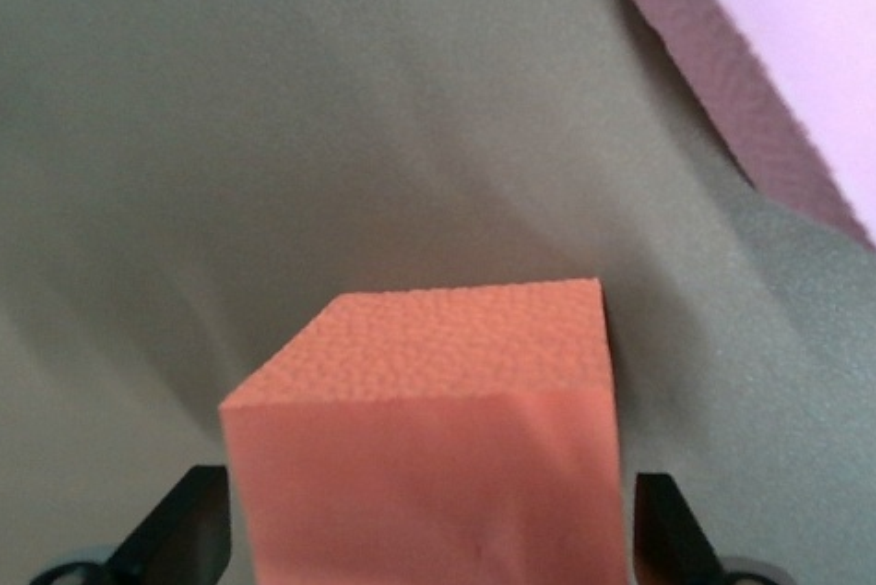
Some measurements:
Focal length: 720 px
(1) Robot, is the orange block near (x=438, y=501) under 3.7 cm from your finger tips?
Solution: no
